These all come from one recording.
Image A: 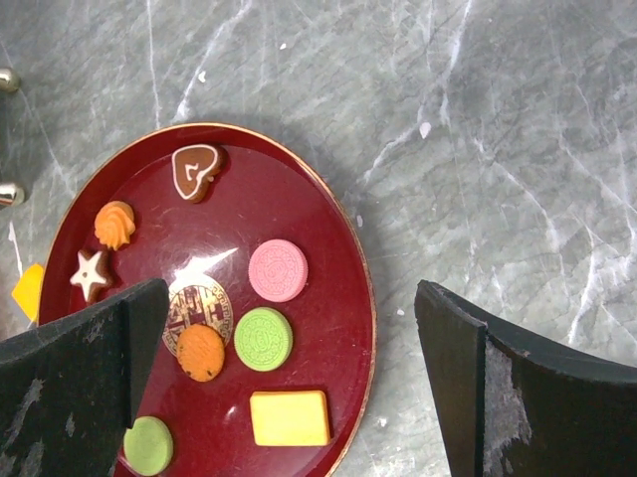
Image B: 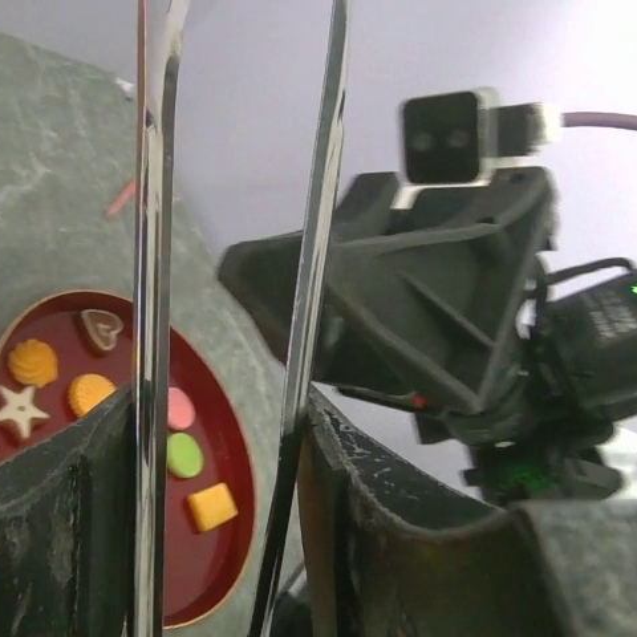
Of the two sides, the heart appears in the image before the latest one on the left.
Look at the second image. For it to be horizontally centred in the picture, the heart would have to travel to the right.
